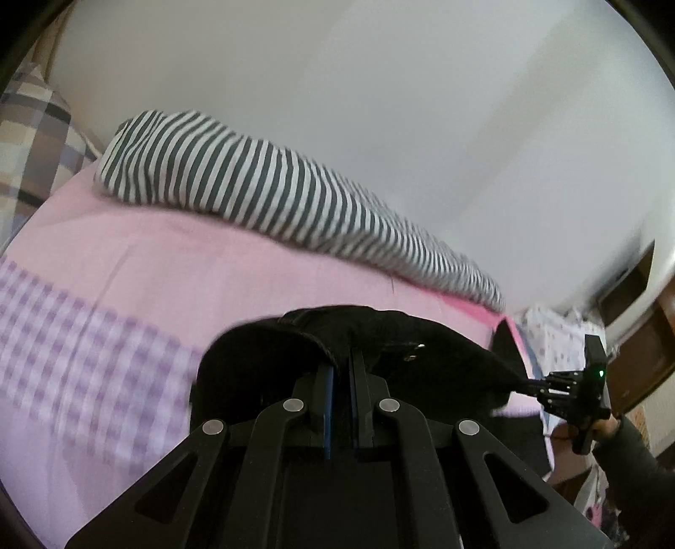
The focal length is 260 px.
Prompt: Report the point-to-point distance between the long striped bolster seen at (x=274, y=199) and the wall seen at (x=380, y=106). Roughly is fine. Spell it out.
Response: twenty-nine centimetres

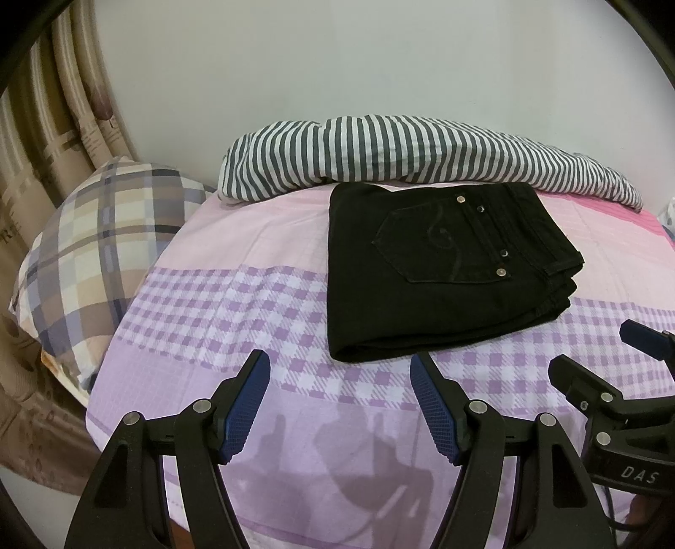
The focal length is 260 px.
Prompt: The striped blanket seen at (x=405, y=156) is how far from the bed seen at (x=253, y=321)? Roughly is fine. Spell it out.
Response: thirty-one centimetres

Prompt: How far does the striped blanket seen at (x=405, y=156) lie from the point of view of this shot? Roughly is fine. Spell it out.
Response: thirty-four centimetres

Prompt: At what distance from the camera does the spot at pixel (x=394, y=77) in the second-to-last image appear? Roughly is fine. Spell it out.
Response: thirty-five centimetres

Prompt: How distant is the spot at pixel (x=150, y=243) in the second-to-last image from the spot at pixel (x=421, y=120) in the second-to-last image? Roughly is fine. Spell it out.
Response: fifty centimetres

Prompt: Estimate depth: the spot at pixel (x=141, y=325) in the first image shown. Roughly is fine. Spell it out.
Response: nineteen centimetres

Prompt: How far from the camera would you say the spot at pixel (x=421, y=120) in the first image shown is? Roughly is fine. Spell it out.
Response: forty-two centimetres

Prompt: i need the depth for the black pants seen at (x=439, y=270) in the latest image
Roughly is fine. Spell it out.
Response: twenty-three centimetres

